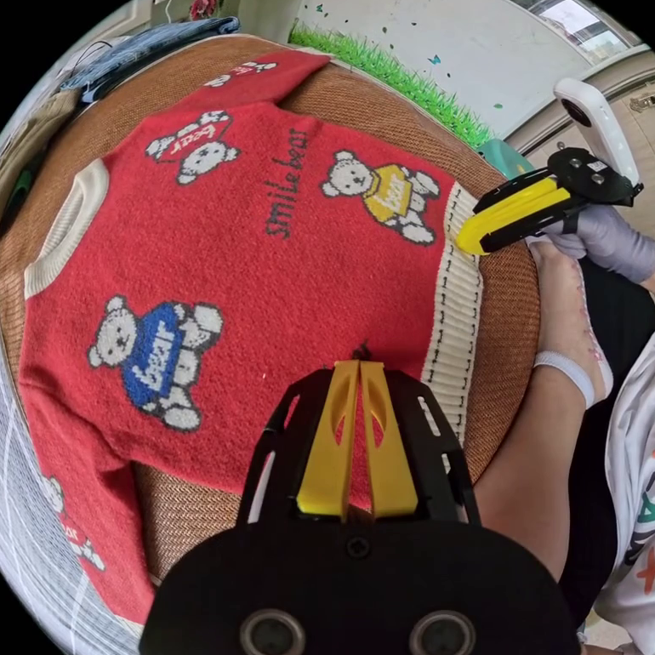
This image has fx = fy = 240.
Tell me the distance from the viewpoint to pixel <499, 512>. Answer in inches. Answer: 8.8 in
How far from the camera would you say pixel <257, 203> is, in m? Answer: 0.297 m
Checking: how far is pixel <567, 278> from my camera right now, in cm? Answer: 31.9 cm
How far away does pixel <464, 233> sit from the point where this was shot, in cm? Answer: 32.5 cm
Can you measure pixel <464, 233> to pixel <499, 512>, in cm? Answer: 44.0 cm
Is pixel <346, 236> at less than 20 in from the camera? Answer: yes
